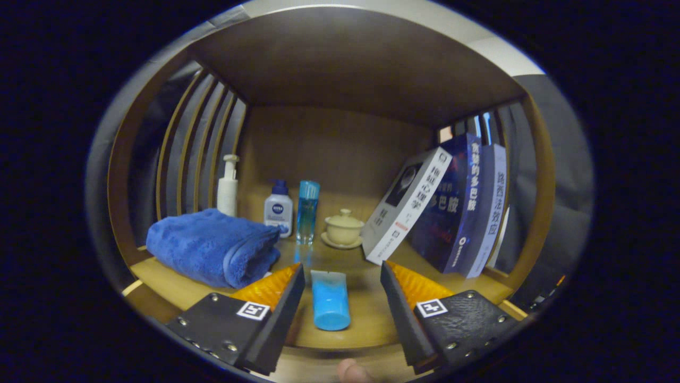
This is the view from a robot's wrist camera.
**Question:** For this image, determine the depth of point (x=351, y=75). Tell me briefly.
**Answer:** 11.9 inches from the camera.

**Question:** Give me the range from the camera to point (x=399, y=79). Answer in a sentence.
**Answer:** I'd estimate 11.4 inches.

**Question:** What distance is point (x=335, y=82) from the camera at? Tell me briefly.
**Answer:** Roughly 13.4 inches.

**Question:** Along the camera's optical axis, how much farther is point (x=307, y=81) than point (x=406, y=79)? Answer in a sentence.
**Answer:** It's 2.1 inches deeper.

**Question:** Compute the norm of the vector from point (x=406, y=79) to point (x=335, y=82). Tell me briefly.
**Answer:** approx 6.8 inches

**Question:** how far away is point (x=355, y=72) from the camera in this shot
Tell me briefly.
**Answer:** About 11.4 inches from the camera.

